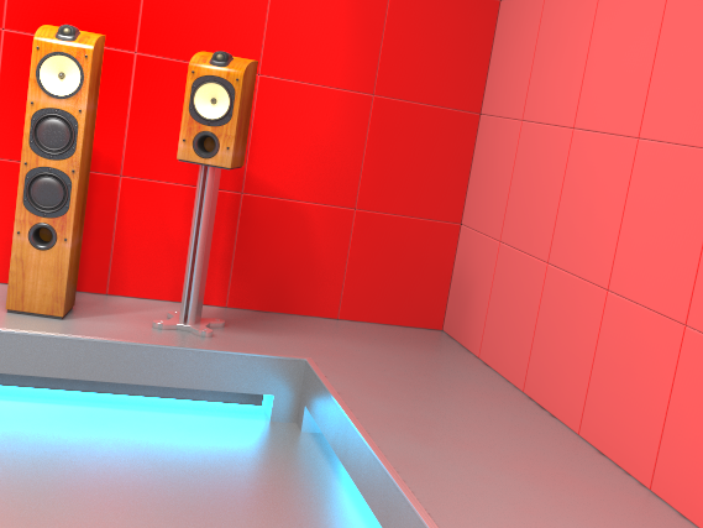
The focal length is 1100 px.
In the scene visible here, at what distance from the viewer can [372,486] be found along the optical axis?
3.08 m

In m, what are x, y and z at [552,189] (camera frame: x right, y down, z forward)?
(0.75, -0.28, 4.05)

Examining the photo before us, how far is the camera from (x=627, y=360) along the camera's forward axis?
132 inches

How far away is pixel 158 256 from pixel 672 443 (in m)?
2.44

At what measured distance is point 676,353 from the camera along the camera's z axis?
309 cm

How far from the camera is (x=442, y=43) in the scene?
15.8 ft

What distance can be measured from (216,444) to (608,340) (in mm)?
1365

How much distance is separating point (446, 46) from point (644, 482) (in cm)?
233

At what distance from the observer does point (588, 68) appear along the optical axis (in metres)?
3.89

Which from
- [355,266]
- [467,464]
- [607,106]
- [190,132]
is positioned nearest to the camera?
[467,464]

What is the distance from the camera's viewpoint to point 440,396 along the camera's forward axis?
3.85 meters

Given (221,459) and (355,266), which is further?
(355,266)

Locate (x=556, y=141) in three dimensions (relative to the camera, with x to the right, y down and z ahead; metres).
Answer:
(0.77, -0.46, 4.08)

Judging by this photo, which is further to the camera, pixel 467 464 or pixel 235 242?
pixel 235 242

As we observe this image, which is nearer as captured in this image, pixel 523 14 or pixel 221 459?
pixel 221 459

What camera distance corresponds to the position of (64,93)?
157 inches

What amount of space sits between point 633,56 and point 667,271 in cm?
80

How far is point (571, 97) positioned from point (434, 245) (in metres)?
1.18

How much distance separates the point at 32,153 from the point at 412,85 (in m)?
1.65

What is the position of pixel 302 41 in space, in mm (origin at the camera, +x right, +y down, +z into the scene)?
(-203, -930, 4670)

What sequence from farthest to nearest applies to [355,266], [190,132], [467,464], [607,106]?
[355,266], [190,132], [607,106], [467,464]

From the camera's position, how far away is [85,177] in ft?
13.7

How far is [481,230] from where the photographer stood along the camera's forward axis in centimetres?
472
